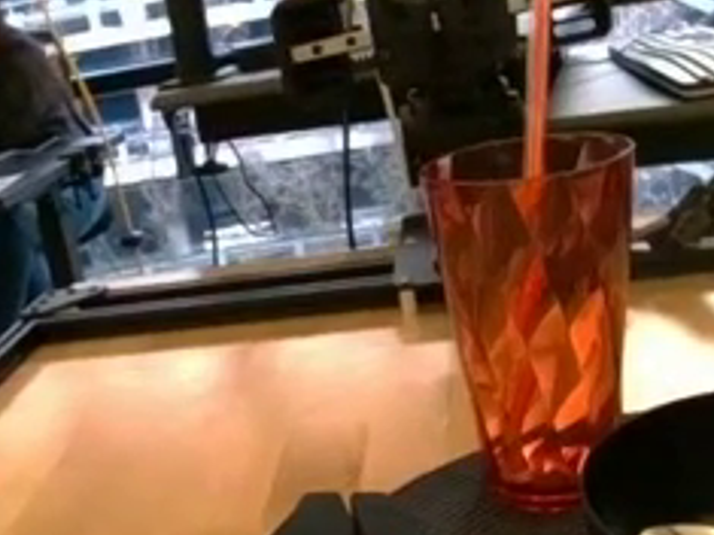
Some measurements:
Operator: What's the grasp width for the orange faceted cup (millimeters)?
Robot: 71 millimetres wide.
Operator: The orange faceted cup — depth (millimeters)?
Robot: 390 millimetres, roughly.
